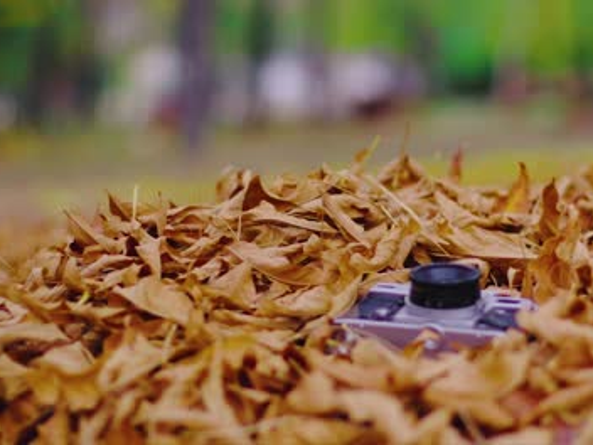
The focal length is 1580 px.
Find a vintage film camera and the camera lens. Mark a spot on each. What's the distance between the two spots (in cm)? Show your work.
Vintage film camera: pixel (435, 309), depth ≈ 107.6 cm
Camera lens: pixel (445, 285), depth ≈ 107.4 cm
Offset in the image plane ≈ 1.8 cm
Depth offset = 107.6 - 107.4 = 0.2 cm
Straight-line distance = sqrt(offset in the image plane^2 + depth offset^2) = sqrt(1.8^2 + 0.2^2) = 1.8 cm
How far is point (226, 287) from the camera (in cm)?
115.4
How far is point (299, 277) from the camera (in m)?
1.18
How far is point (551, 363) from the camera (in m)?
1.00
